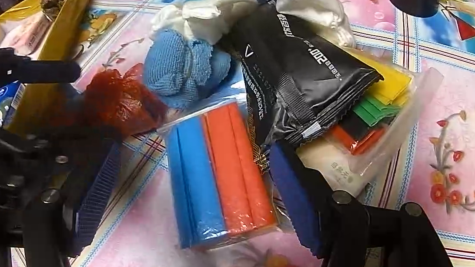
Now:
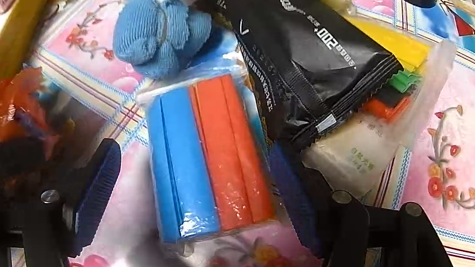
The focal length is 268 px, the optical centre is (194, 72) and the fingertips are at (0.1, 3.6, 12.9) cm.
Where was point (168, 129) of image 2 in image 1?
[184, 152]
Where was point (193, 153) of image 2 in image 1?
[204, 172]
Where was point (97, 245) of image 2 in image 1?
[127, 260]
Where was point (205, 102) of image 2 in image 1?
[215, 127]
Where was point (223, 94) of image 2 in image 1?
[230, 119]
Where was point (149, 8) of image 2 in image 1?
[178, 46]
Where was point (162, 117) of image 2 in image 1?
[178, 142]
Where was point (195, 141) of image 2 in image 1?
[205, 161]
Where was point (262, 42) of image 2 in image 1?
[262, 61]
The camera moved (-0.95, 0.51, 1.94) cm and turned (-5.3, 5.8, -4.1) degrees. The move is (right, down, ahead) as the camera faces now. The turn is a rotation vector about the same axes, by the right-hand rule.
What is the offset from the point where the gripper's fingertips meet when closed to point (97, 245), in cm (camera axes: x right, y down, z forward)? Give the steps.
In image 1: (127, 260)
Lens distortion: too large to triangulate
Depth by eye ≈ 11.5 cm
Right of the camera ≈ -5.2 cm
Down from the camera ≈ 9.3 cm
From the fingertips = (right, down, depth) - fingertips = (-5.2, 9.3, 11.5) - (0.1, 3.6, 12.9) = (-5.3, 5.7, -1.4) cm
Would closing now pinch that exact spot? no
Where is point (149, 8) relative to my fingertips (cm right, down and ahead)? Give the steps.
In image 1: (178, 46)
Lens distortion: too large to triangulate
Depth by eye ≈ 15.3 cm
Right of the camera = (x - centre x) × depth / focal length = (149 - 194) × 15.3 / 268 = -2.6 cm
Down from the camera = (y - centre y) × depth / focal length = (8 - 72) × 15.3 / 268 = -3.7 cm
From the fingertips = (right, down, depth) - fingertips = (-2.6, -3.7, 15.3) - (0.1, 3.6, 12.9) = (-2.7, -7.3, 2.4) cm
Would closing now pinch that exact spot? no
